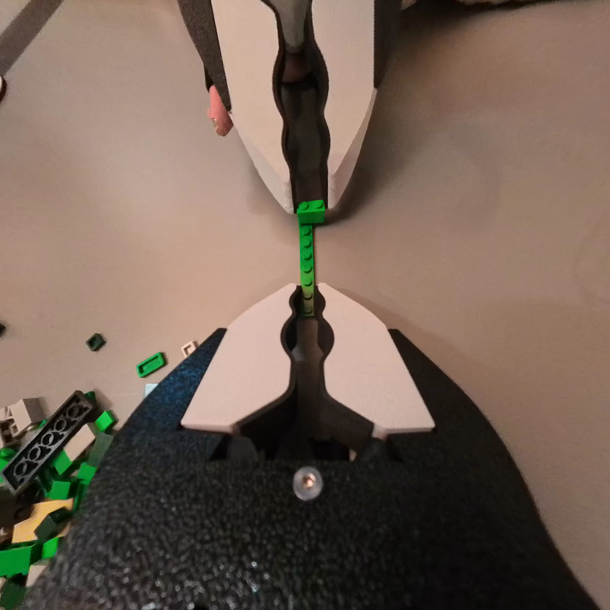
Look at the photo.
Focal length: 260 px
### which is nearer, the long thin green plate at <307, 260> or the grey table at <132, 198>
The closer one is the long thin green plate.

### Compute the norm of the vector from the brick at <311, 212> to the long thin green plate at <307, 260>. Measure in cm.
About 2.7 cm, straight-line.

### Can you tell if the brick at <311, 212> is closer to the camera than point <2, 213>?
Yes

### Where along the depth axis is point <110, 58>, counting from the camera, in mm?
Approximately 233 mm.

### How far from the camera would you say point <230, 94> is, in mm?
Its depth is about 118 mm.

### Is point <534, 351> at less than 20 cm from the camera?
Yes

